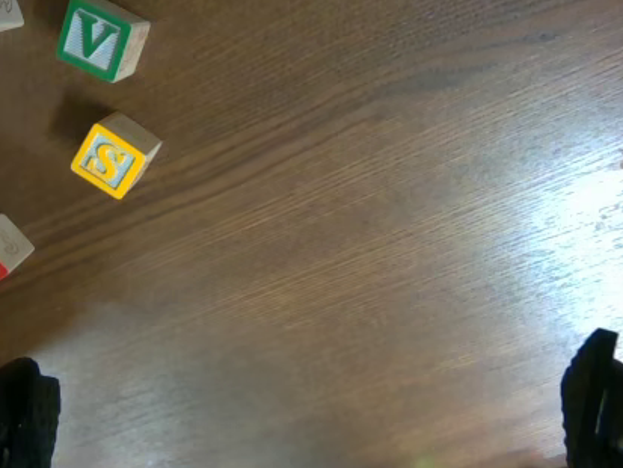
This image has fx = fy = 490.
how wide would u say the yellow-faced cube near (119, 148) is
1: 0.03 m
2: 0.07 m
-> 1
